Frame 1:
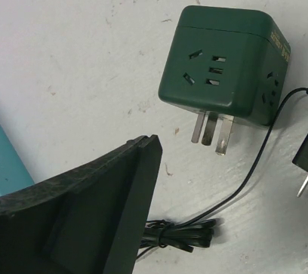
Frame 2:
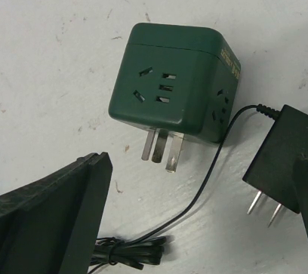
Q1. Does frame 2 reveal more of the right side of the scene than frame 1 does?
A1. yes

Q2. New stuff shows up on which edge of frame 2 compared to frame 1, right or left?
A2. right

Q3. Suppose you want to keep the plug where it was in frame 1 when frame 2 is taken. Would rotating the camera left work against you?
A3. no

